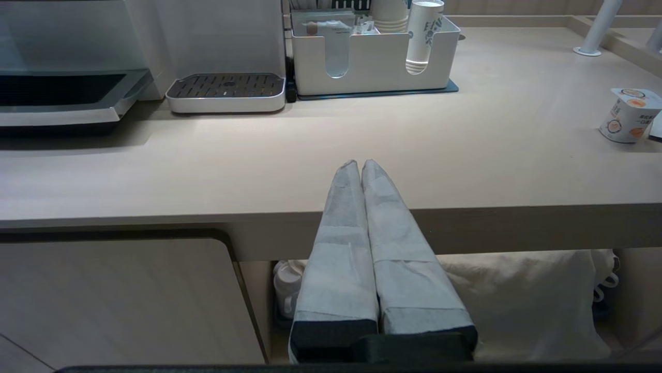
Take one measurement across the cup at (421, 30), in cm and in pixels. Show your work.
True size ≈ 4.5 cm
Opposite edges: (407, 28), (434, 32)
Size in pixels = √((434 - 407)² + (32 - 28)²) = 27 px
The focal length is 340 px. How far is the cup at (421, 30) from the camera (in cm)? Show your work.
Depth = focal length · true size / size in pixels = 340 · 4.5 / 27 = 56.7 cm
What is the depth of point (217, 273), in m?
0.454
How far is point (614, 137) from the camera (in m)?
0.498
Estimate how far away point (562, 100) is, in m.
0.599
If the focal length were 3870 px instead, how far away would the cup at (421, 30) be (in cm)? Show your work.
Depth = focal length · true size / size in pixels = 3870 · 4.5 / 27 = 645.0 cm
